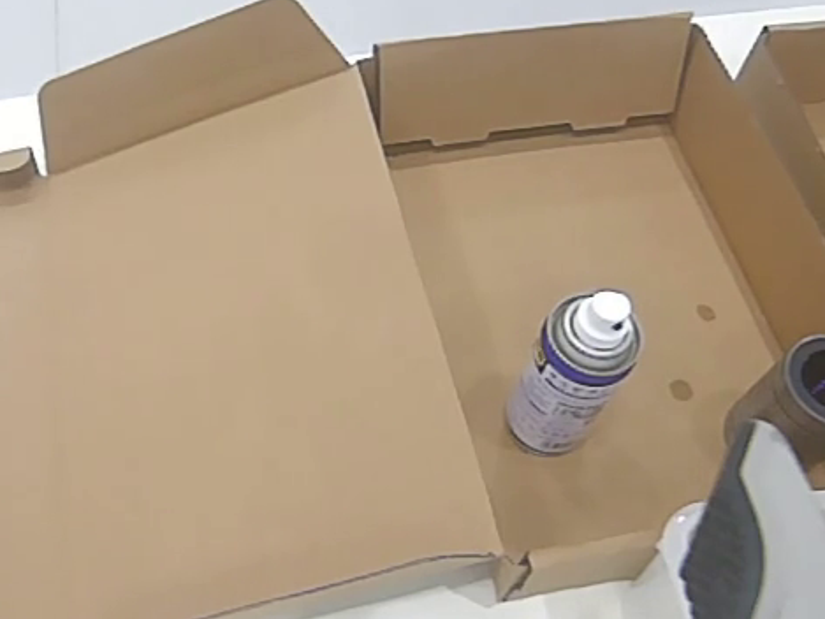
With the gripper opened to 60 millimetres, will the small spray can @ (591, 342) fit between the fingers? True or false?
true
What's the camera's distance to the small spray can @ (591, 342) (millimetres)? No need to be exact. Say it as you would aloud.
three hundred sixty-six millimetres
